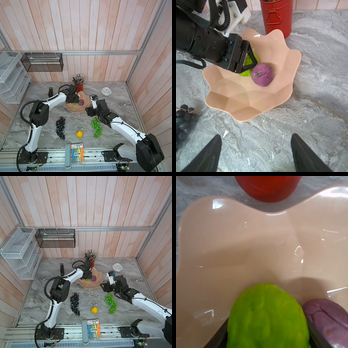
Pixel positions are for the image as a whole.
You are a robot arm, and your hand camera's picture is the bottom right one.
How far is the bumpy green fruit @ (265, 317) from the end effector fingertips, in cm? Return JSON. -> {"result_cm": 3.5}
